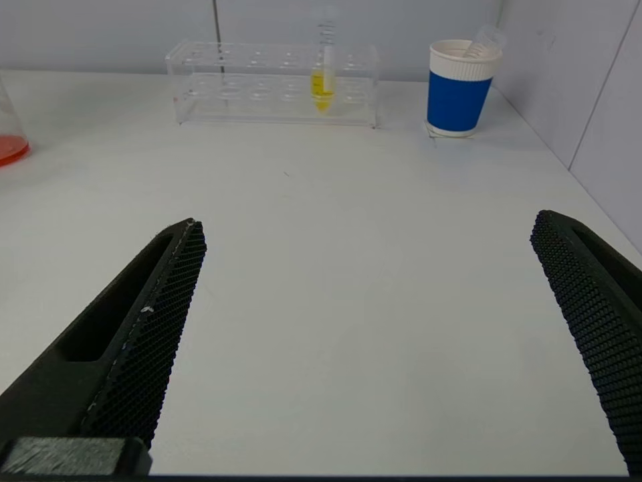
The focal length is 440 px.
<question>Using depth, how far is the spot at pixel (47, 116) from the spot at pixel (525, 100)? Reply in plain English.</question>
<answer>approx 23.3 inches</answer>
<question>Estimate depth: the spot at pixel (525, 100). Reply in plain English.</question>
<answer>21.7 inches.</answer>
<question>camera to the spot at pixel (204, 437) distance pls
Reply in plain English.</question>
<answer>Close to 8.6 inches.</answer>
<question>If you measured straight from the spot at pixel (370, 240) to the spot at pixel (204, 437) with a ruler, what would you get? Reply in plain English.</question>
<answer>I get 7.5 inches.</answer>
